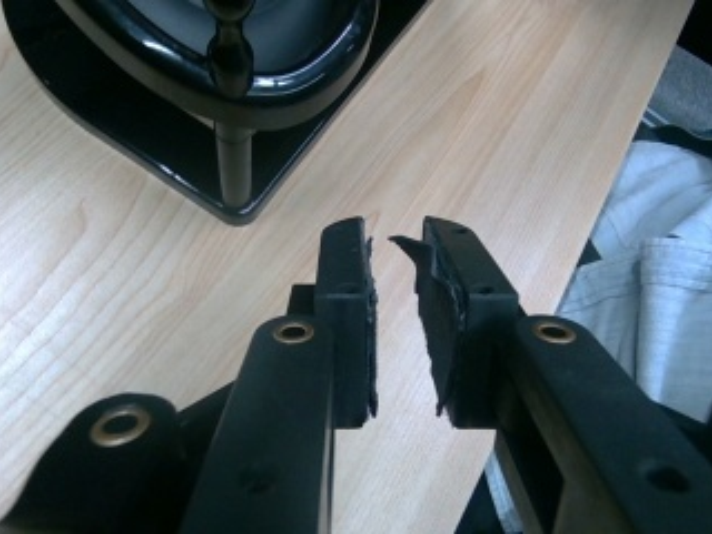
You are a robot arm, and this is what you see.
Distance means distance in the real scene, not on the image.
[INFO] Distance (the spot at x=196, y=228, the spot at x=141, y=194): 4 centimeters
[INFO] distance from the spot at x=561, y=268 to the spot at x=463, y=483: 15 centimeters
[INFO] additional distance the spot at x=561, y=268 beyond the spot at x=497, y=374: 23 centimeters
